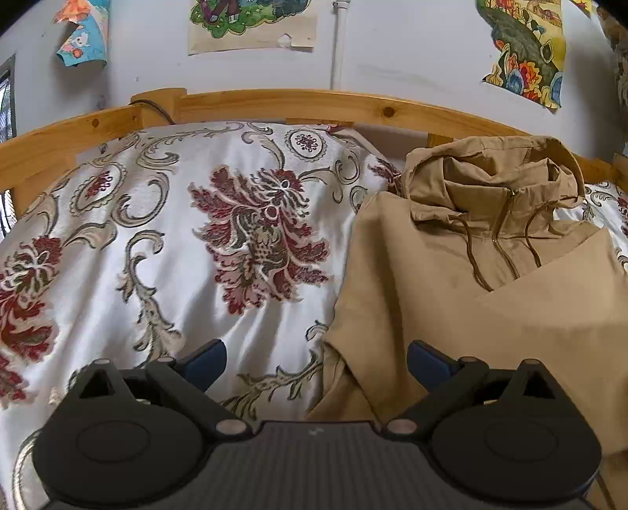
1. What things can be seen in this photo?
A tan jacket, a shiny white patterned fabric, a curved wooden rail, colourful pictures on a pale wall, a white pipe and a black gripper.
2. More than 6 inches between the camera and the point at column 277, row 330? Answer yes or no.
Yes.
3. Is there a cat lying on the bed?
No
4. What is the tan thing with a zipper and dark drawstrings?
A jacket with a high collar or hood
